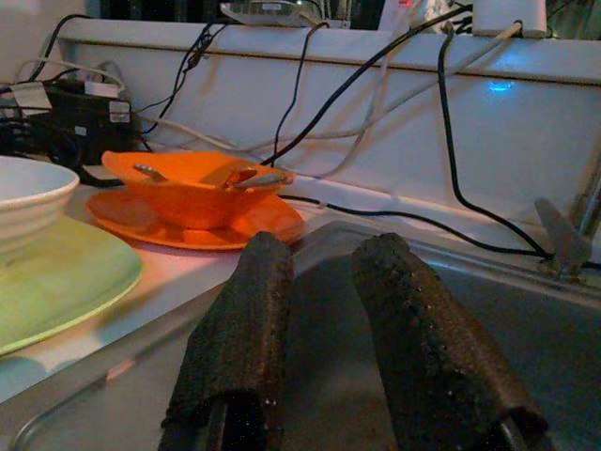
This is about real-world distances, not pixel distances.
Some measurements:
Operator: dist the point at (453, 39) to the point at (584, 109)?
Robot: 6.1 inches
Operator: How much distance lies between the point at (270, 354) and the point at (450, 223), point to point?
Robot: 17.6 inches
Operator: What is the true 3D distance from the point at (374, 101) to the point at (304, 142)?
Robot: 4.4 inches
